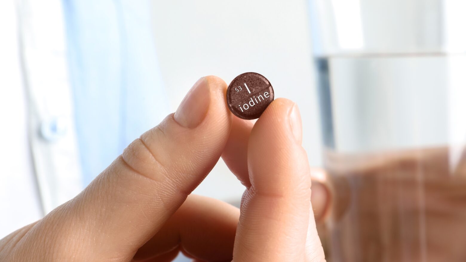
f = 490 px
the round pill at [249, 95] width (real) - 1.2 cm
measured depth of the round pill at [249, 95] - 12.3 cm
